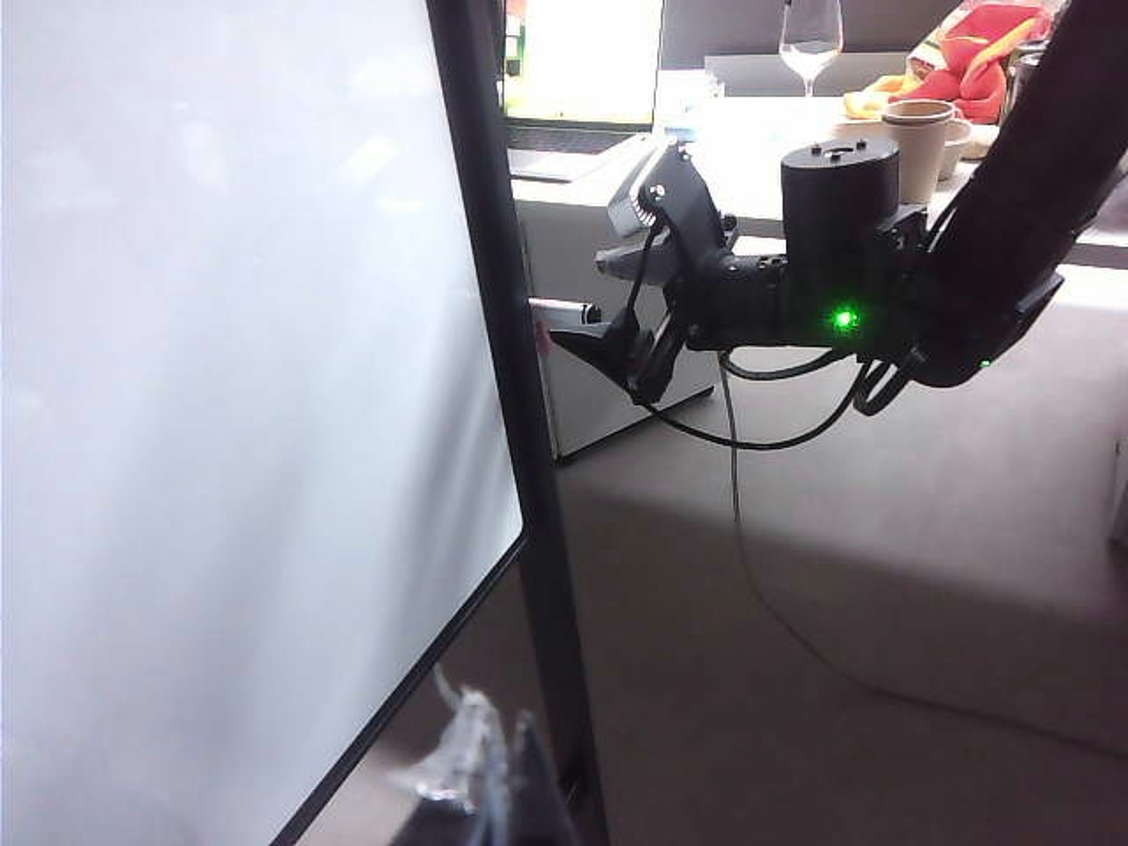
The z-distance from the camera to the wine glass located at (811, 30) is 101 cm.
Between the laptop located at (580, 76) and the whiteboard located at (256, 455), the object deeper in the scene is the laptop.
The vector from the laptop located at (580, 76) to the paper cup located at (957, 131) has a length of 62 cm.
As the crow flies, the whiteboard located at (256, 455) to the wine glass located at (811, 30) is 93 cm.
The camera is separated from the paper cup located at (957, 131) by 95 cm.
